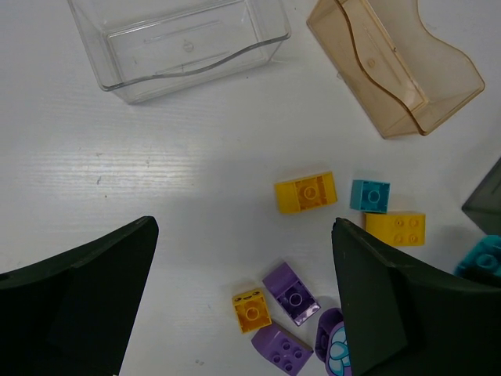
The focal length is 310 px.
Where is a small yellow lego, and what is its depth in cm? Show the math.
Position in the image: (252, 309)
Endpoints: (245, 291), (257, 329)
Size in pixels = sqrt((257 - 245)**2 + (329 - 291)**2) = 40 px
Physical size ~ 3.7 cm
Depth = focal length * physical size / size in pixels = 310 * 3.7 / 40 = 28.7 cm
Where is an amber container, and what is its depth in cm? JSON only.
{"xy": [391, 66], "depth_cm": 33.4}
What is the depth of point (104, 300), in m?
0.101
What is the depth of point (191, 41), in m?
0.301
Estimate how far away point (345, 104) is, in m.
0.328
